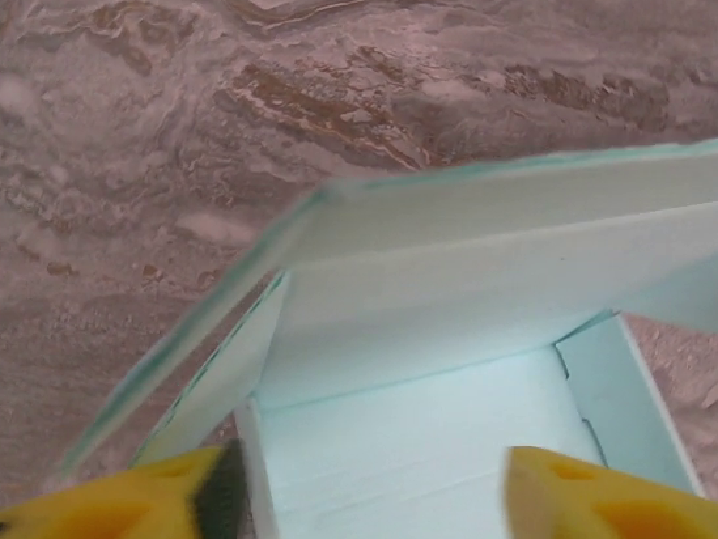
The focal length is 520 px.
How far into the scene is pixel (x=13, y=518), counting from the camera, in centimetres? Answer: 6.4 centimetres
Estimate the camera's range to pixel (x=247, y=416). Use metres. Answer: 0.173 metres
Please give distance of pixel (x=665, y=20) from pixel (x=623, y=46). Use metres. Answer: 0.057 metres
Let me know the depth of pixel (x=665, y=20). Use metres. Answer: 0.371 metres
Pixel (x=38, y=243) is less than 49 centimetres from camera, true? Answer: yep
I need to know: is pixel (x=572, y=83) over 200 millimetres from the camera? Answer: yep
